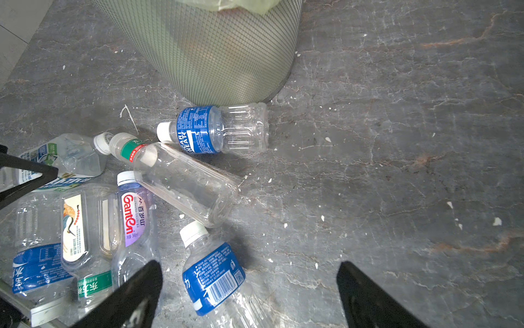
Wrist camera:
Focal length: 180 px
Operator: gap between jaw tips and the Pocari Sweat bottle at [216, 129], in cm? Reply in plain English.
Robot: Measured at the fingertips, my distance to the Pocari Sweat bottle at [216, 129] is 17.5 centimeters.
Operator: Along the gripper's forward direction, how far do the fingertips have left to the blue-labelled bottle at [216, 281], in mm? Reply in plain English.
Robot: In the gripper's forward direction, the gap from the tips to the blue-labelled bottle at [216, 281] measures 61 millimeters.
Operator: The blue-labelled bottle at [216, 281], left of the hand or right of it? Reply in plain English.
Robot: With the gripper as reference, the blue-labelled bottle at [216, 281] sits to the left.
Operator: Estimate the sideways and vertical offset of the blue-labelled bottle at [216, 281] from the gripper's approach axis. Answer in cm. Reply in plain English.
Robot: In the end effector's frame, pointing the fingers straight at the blue-labelled bottle at [216, 281] calls for a shift of 3.5 centimeters left and 10.5 centimeters down.
